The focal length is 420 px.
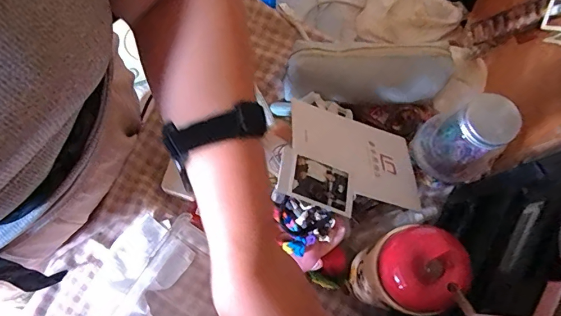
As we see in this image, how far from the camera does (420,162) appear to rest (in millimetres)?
525

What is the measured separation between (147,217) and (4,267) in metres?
0.171

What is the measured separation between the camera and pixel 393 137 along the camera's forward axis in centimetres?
54.5

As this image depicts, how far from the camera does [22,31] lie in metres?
0.197

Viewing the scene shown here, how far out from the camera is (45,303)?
17.32 inches

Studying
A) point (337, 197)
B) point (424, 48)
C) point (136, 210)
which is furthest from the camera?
point (424, 48)

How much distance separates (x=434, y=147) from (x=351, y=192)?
126 mm

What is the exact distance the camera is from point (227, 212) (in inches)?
12.59

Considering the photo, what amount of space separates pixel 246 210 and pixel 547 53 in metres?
0.520

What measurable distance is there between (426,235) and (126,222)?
33.1cm

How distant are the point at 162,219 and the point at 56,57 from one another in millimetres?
298

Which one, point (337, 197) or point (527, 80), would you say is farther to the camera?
point (527, 80)

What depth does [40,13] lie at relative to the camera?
0.203 meters

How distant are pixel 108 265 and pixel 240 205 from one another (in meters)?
0.249

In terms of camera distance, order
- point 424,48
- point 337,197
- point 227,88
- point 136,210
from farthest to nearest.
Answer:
point 424,48 > point 136,210 > point 337,197 > point 227,88

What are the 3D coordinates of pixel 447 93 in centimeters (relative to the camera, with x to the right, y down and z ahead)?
(22.3, -8.5, 62.3)

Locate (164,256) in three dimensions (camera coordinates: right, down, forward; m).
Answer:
(-0.139, 0.116, 0.473)

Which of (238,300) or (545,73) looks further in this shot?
(545,73)

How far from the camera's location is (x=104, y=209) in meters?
0.470

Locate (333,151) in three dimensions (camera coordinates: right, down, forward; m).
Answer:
(0.055, -0.005, 0.475)

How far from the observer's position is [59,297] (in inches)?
17.75

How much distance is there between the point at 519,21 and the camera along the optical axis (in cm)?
52.2

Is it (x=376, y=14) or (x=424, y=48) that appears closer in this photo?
(x=424, y=48)
